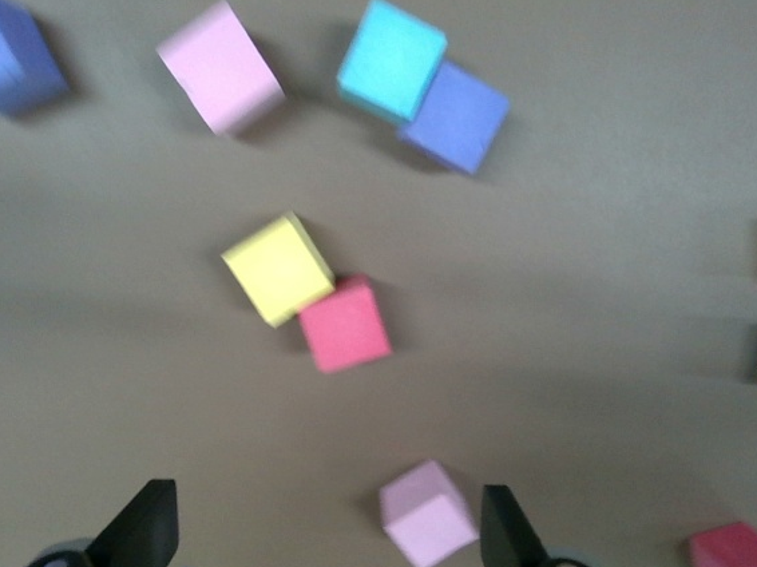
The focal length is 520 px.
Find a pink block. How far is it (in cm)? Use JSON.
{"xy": [214, 60], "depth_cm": 36.1}
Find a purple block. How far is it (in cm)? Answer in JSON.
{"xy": [460, 115], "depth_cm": 38.3}
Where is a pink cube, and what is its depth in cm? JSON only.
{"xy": [734, 559], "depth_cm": 51.1}
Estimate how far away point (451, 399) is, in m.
0.504
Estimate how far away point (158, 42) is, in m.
0.412
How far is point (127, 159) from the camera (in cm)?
43.3
